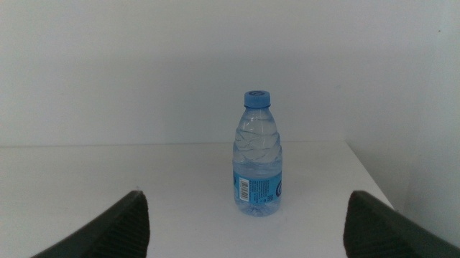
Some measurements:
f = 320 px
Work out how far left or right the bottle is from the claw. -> 1.1 inches to the right
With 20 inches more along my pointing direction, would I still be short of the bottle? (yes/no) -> No
